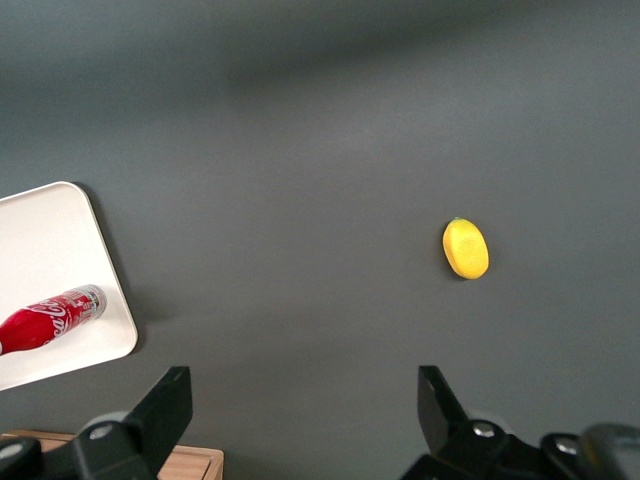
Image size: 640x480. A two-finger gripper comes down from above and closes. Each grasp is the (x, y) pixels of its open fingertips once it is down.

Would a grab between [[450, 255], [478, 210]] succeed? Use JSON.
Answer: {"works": false, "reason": "finger_hits_object"}

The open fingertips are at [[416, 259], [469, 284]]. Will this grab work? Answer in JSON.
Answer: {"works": false, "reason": "slips"}

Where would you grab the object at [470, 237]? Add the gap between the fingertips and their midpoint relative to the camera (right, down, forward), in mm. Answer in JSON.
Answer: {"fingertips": [[432, 259], [490, 242]], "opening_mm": 82, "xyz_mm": [188, 14, 527]}

